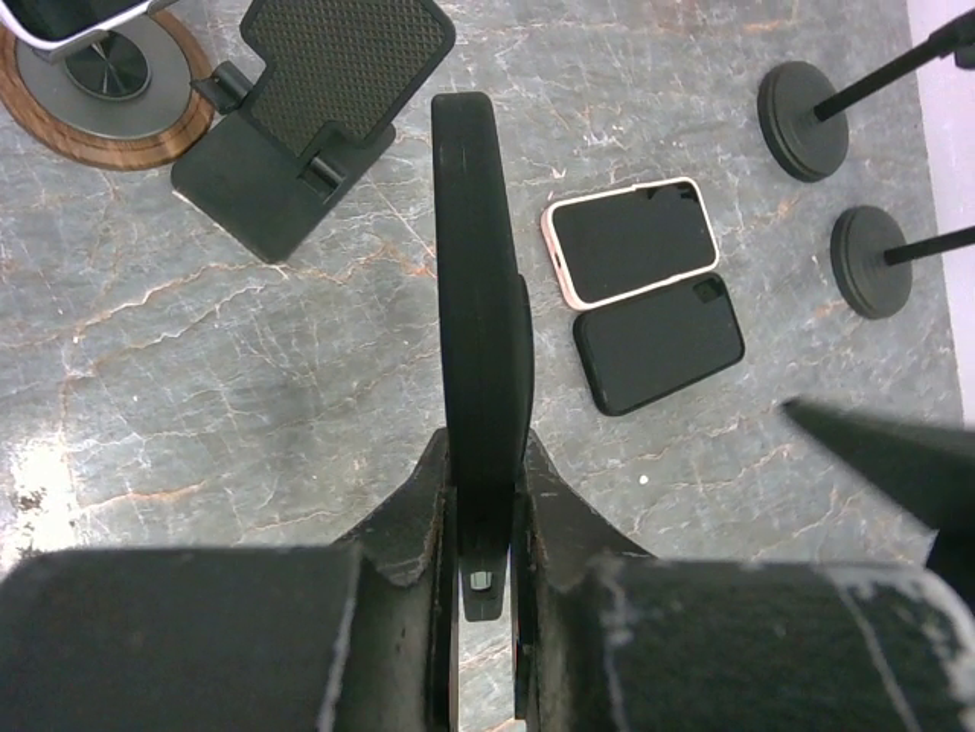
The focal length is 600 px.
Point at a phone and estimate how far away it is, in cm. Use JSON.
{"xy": [634, 240], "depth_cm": 43.2}
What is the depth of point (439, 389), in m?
0.361
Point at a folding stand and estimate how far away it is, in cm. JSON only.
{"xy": [299, 136], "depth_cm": 26.3}
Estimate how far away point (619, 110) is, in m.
0.453
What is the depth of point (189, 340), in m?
0.300
